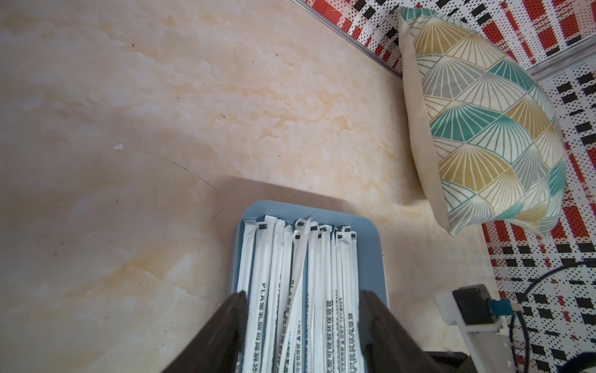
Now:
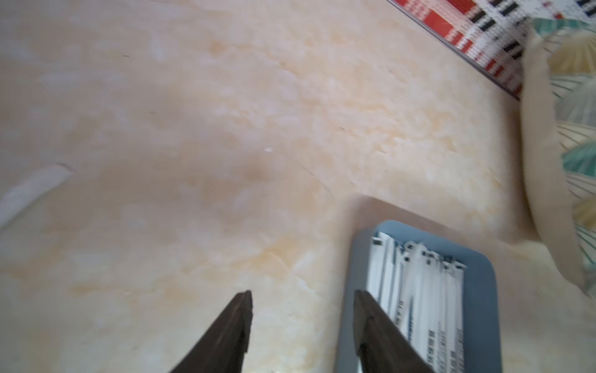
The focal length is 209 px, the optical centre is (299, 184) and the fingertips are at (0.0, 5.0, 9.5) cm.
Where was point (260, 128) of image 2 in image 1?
[103, 123]
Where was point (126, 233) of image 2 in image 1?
out of view
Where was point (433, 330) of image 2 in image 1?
[330, 300]
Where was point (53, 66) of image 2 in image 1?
out of view
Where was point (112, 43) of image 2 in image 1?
out of view
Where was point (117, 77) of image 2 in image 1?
out of view
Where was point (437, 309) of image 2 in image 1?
[332, 279]
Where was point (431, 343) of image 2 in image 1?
[329, 312]
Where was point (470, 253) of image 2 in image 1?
[357, 220]
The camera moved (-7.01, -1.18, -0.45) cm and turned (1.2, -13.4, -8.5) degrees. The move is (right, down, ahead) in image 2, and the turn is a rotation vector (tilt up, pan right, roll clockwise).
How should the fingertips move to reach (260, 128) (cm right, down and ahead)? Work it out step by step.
Same point in image 1: (103, 123)
Lens distortion: small
With the camera's turn undone = (103, 123) rotated by (-1.2, 13.4, 8.5) degrees = (189, 116)
Shift in x = 189 − 260 = -71 px
Pixels from centre = 189 − 299 = -110 px
Depth = (focal length × move right − pixels from centre × move ahead) / shift = (209 × (-7.01) − (-110) × (-0.45)) / (-71) = (-1465.09 − 49.5) / (-71) = -1514.59 / (-71) = 21.3 cm
Right of the camera ≈ -4.0 cm
Down from the camera ≈ -5.3 cm
Offset = (right, down, depth) − fingertips = (-4.0, -5.3, 21.3) − (0.0, 5.0, 9.5) = (-4.0, -10.3, 11.8) cm
Would the fingertips close on that exact spot? no
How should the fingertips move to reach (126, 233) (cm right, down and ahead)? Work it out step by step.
Same point in image 1: out of view, so can't triangulate
Estimated depth ≈ 15.3 cm
Right of the camera ≈ -12.7 cm
Down from the camera ≈ 3.4 cm
Offset = (right, down, depth) − fingertips = (-12.7, 3.4, 15.3) − (0.0, 5.0, 9.5) = (-12.7, -1.6, 5.8) cm
Would the fingertips close on that exact spot? no
